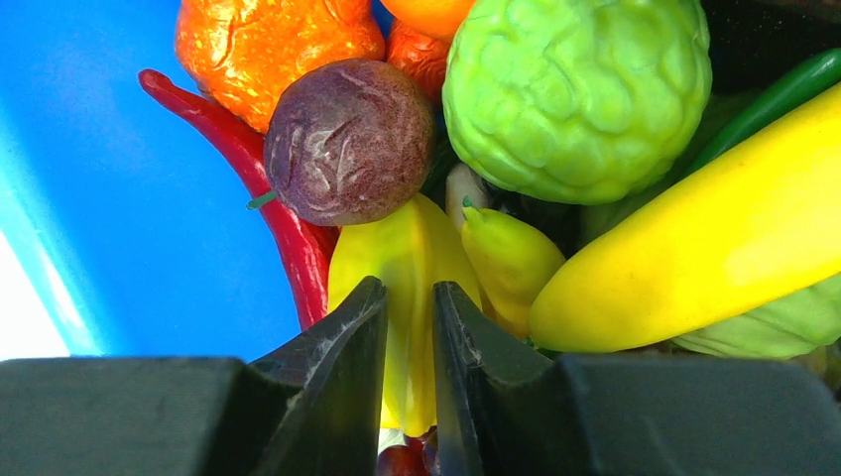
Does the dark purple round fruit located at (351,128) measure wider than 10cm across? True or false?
False
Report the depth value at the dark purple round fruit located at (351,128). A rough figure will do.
13cm
